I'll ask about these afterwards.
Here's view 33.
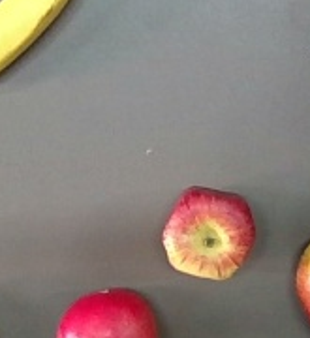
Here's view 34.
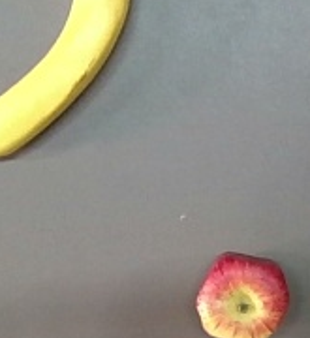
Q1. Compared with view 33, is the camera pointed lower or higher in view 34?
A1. higher

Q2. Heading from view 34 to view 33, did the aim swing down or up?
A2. down

